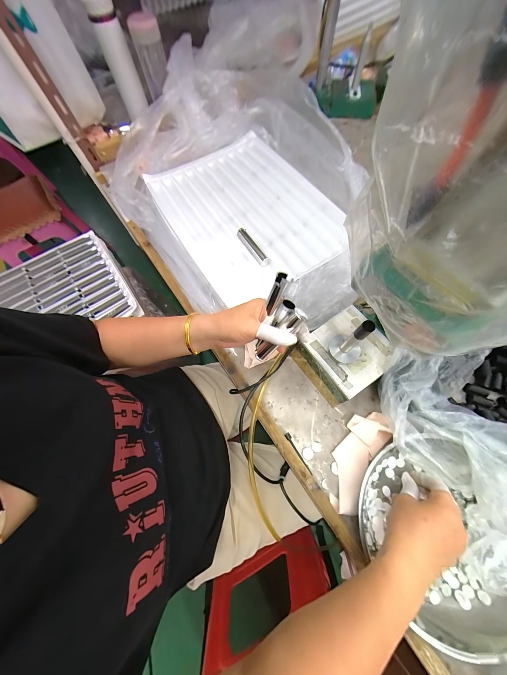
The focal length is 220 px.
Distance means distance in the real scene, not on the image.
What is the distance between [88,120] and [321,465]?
0.946 meters

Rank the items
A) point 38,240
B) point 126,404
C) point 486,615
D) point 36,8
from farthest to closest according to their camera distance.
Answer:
1. point 38,240
2. point 36,8
3. point 486,615
4. point 126,404

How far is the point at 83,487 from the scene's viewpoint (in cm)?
18.3

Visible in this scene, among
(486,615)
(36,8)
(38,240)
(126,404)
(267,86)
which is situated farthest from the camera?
(38,240)

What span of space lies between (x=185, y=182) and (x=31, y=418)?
557 mm

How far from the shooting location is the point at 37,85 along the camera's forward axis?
0.449m

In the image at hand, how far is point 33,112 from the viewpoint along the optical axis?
19.20 inches

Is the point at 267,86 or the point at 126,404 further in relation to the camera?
the point at 267,86

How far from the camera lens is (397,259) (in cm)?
16.4

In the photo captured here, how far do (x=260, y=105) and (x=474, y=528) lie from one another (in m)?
0.913

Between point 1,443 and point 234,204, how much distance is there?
1.733 feet

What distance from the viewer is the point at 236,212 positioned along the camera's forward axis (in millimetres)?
491

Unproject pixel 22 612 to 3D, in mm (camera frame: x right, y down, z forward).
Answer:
(-130, 155, 125)

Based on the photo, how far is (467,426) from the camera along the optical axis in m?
0.312

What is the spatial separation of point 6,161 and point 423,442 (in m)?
2.089

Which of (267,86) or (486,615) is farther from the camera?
(267,86)

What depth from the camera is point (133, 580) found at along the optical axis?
0.571ft

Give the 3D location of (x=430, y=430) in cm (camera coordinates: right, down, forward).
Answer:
(26.0, 13.6, 32.6)

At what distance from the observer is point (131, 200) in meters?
0.551

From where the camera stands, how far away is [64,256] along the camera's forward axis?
0.593 metres

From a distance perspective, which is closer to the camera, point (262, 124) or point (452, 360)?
point (452, 360)

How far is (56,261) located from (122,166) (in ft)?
1.006

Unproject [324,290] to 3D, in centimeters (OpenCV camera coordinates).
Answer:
(12.5, -8.3, 39.0)
